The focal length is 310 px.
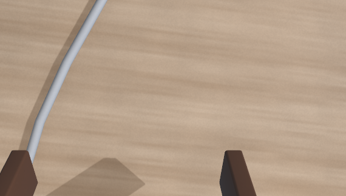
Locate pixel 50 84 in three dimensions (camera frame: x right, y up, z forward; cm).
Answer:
(-6.0, 0.7, 15.1)

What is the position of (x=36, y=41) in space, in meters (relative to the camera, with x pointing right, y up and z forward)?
(-0.067, 0.028, 0.150)

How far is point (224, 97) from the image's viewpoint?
0.164 m

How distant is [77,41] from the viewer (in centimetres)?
14.8

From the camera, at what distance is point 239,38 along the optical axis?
0.163 m

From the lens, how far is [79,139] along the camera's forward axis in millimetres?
154

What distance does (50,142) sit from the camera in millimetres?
153

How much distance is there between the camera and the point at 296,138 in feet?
0.558

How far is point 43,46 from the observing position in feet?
0.492

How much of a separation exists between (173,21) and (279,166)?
0.308 feet

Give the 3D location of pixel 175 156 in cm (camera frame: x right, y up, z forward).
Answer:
(0.1, -3.0, 16.2)

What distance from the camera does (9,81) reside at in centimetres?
14.9

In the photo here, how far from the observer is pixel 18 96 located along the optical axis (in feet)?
0.490
